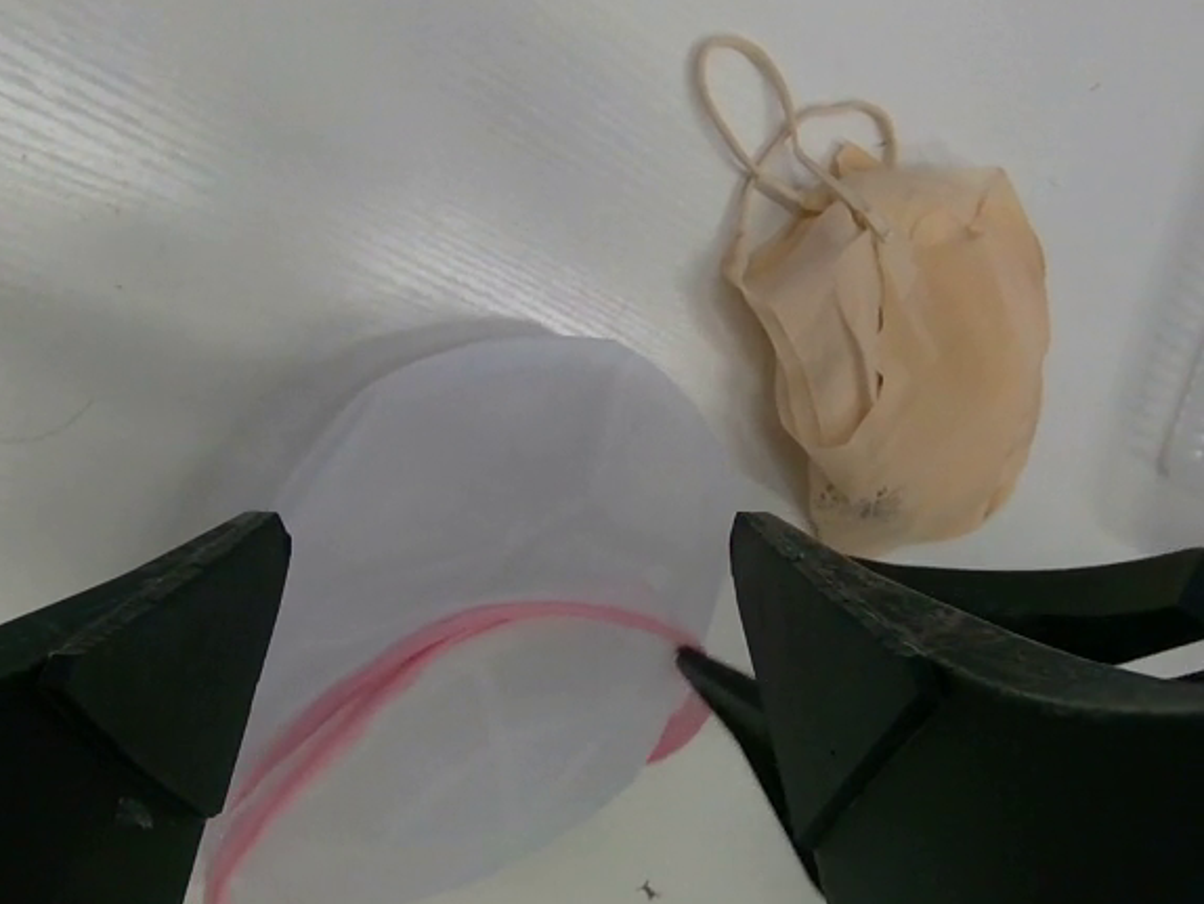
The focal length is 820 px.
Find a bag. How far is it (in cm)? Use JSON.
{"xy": [506, 517], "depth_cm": 28.8}
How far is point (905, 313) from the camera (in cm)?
30.6
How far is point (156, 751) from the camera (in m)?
0.10
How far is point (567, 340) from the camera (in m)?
0.29
